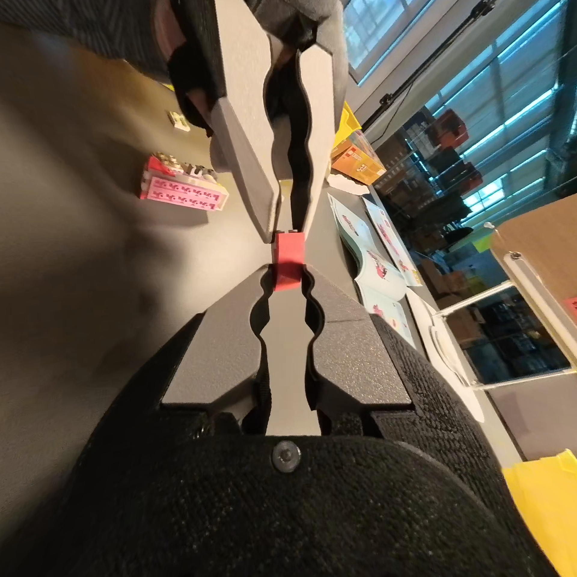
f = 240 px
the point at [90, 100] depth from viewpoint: 175 mm
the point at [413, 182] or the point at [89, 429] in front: The point at [89, 429]
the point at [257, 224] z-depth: 124 mm
